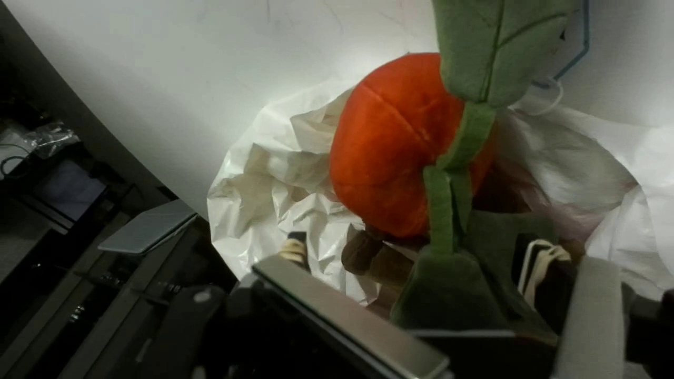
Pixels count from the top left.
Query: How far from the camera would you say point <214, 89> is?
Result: 28.3 cm
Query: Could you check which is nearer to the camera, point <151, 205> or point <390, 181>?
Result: point <390, 181>
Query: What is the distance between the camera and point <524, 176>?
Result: 20.0 cm
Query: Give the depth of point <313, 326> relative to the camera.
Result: 9.0 cm
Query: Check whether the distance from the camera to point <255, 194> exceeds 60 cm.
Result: nope
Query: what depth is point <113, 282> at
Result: 430.3 cm
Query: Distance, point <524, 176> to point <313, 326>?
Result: 15.6 cm
